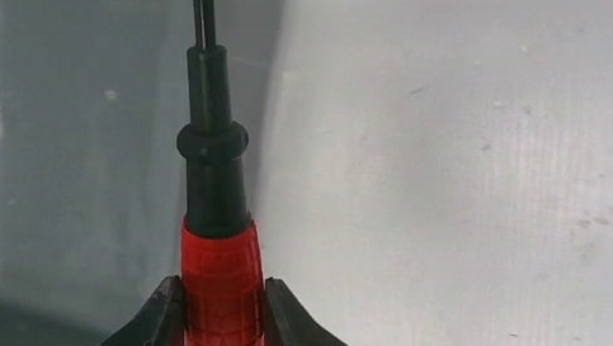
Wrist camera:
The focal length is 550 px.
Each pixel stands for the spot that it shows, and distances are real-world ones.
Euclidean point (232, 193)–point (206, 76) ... 0.027 metres.
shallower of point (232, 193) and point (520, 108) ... Point (232, 193).
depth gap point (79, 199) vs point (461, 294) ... 0.059 metres.
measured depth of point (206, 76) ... 0.117 metres.
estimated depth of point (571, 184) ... 0.363 metres.
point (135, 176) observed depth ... 0.428 metres.
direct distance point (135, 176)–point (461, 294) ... 0.261 metres.
